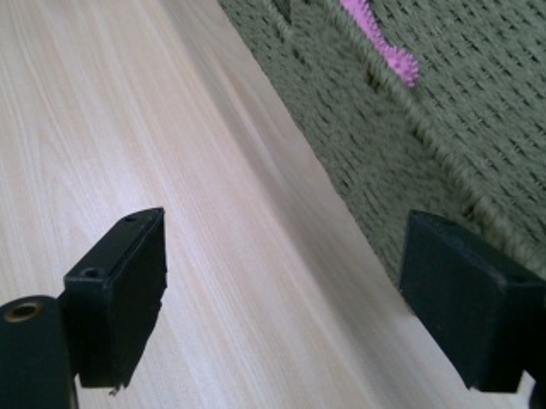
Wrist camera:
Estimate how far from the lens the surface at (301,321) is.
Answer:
Close to 8.8 in.
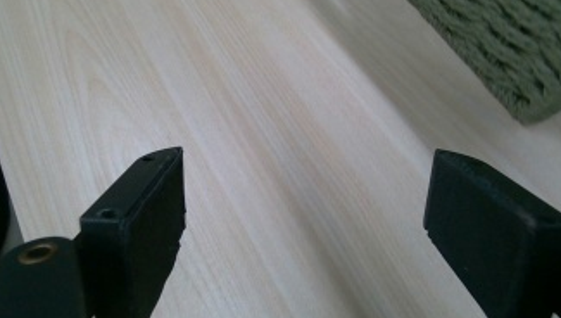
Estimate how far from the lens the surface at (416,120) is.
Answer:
Close to 7.0 in.
